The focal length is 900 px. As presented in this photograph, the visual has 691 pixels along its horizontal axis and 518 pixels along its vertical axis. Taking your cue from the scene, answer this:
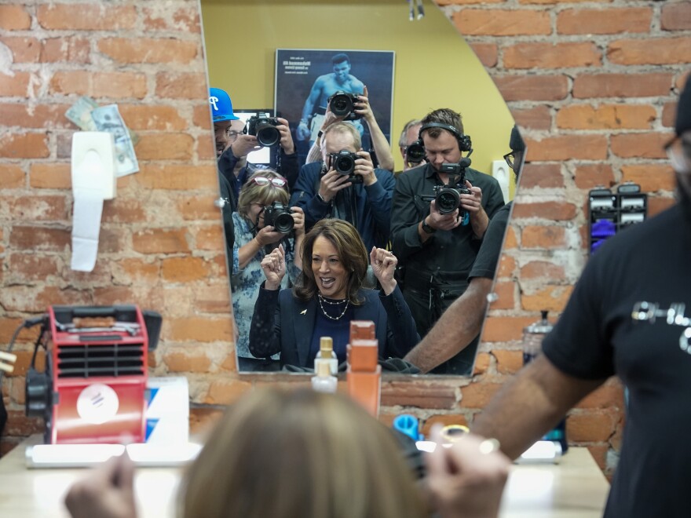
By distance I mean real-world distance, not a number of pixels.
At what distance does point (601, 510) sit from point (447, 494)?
1123 mm

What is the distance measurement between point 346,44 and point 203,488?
6.18 ft

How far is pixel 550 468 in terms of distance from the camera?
2377 millimetres

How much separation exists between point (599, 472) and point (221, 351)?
1110mm

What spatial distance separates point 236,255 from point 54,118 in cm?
66

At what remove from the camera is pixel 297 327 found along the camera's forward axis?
265 cm

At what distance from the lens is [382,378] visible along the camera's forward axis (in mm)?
2652

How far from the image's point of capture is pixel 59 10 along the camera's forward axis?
2582 mm

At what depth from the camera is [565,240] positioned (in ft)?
8.55

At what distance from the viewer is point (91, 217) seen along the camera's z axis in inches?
101

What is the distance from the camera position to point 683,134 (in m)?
1.47

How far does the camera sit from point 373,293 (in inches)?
104

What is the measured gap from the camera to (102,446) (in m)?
2.33

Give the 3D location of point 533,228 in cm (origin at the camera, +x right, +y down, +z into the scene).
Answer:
(54, -9, 261)

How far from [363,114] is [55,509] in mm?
1339

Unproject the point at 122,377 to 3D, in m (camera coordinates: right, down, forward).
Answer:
(-0.58, 0.31, 2.36)

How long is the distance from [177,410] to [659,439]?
1356 millimetres

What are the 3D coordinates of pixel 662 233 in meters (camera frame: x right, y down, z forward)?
(0.55, -0.04, 1.58)
